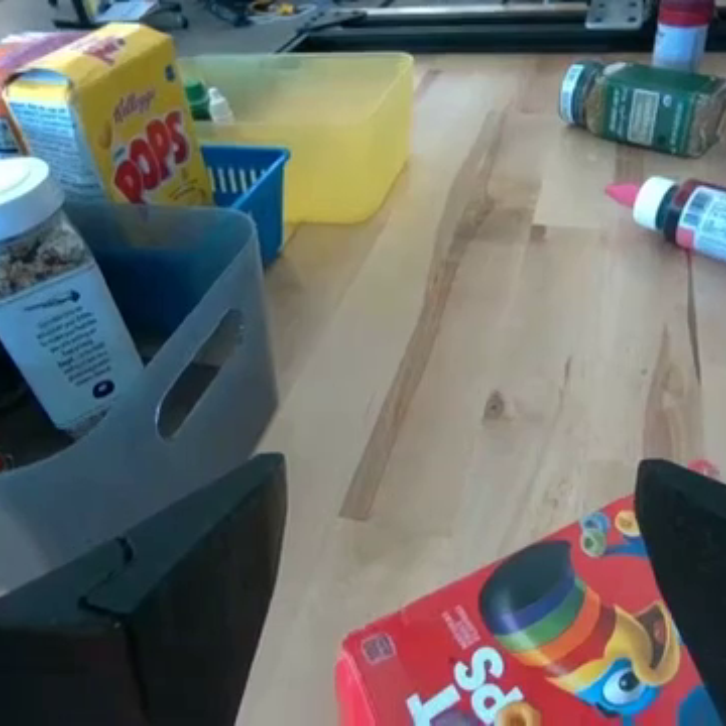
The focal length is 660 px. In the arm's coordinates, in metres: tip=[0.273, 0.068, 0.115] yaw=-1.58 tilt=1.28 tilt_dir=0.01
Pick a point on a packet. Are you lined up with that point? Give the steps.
Packet: pixel (547, 636)
Where the gripper would land if it went straight down: (473, 699)
Error right in the image ≈ 0.020 m
Error up in the image ≈ 0.014 m
Image right, in the arm's axes = (cos(yaw), sin(yaw)) = (cos(-1.58), sin(-1.58)) = (-0.009, -1.000)
Image up, in the arm's axes = (-sin(yaw), cos(yaw)) = (1.000, -0.009)
Move = error right · image right + error up · image up = 0.020 · (-0.009, -1.000) + 0.014 · (1.000, -0.009) = (0.014, -0.020) m
Goal = tip + move = (0.273, 0.068) + (0.014, -0.020) = (0.287, 0.048) m
Distance to move = √(0.014² + (-0.020)²) = 0.024 m
Lined up (within 0.02 m)? 0.024 ≥ 0.02, so no
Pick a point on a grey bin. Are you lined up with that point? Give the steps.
Grey bin: pixel (55, 503)
Where the gripper would land if it went straight down: (473, 699)
Error right in the image ≈ -0.108 m
Error up in the image ≈ 0.044 m
Image right, in the arm's axes = (cos(yaw), sin(yaw)) = (cos(-1.58), sin(-1.58)) = (-0.009, -1.000)
Image up, in the arm's axes = (-sin(yaw), cos(yaw)) = (1.000, -0.009)
Move = error right · image right + error up · image up = -0.108 · (-0.009, -1.000) + 0.044 · (1.000, -0.009) = (0.045, 0.108) m
Goal = tip + move = (0.273, 0.068) + (0.045, 0.108) = (0.318, 0.176) m
Distance to move = √(0.045² + 0.108²) = 0.117 m
Lined up (within 0.02 m)? 0.117 ≥ 0.02, so no
